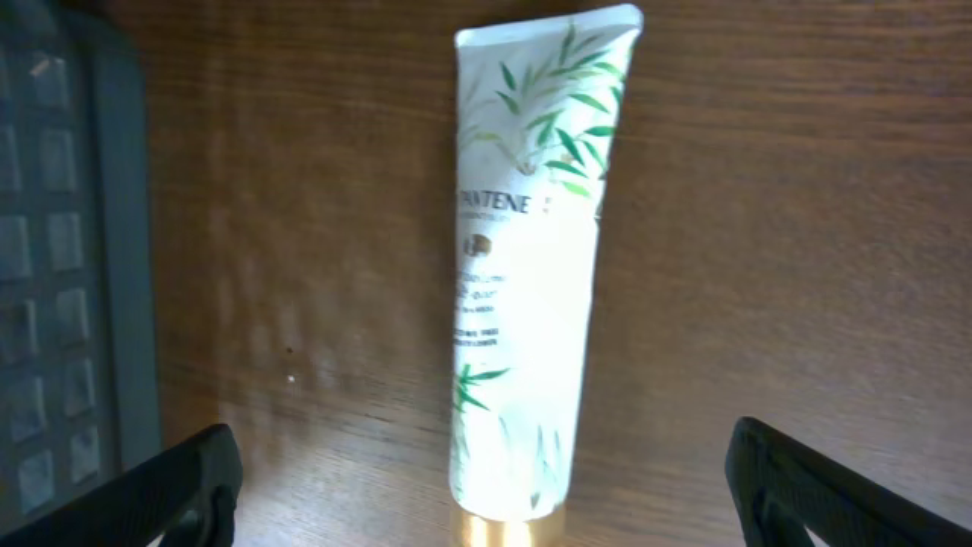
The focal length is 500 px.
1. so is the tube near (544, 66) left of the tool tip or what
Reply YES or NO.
NO
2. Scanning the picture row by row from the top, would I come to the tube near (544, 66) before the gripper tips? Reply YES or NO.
YES
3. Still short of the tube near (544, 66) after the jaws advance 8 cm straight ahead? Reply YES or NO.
YES
